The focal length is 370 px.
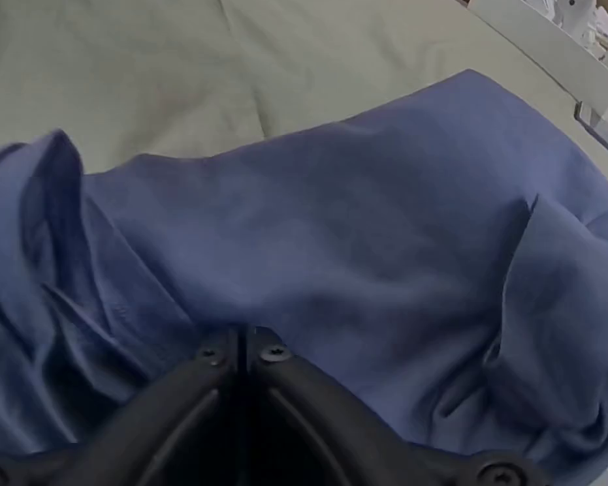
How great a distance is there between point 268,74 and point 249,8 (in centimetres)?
10.8

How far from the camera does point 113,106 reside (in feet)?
0.556

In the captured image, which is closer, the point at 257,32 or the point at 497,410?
the point at 497,410

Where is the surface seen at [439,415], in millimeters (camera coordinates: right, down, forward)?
(57, 71, 138)

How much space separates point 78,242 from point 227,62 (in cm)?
15.9

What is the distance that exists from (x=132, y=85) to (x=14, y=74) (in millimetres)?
82

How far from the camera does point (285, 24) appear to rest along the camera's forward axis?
0.881 feet

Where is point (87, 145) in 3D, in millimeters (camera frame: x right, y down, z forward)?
(-103, -45, 153)

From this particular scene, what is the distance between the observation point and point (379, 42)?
0.967 ft

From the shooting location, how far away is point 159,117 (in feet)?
0.572

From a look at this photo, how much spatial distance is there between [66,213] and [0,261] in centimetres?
3.1

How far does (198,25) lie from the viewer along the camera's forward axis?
0.236m

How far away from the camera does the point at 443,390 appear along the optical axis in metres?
0.144

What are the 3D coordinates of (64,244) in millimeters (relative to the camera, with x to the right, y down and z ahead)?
(-85, 3, 115)

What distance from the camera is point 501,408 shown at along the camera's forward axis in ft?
0.468

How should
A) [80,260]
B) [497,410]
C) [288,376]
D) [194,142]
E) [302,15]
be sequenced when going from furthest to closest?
[302,15] → [194,142] → [497,410] → [80,260] → [288,376]

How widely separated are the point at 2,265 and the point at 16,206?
0.073ft

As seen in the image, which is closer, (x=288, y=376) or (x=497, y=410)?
(x=288, y=376)

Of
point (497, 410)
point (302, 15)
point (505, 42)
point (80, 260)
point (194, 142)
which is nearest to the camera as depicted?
point (80, 260)

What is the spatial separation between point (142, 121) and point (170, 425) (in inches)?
6.09

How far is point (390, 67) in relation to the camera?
0.889 feet

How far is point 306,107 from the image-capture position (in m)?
0.212

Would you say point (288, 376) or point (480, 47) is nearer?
point (288, 376)
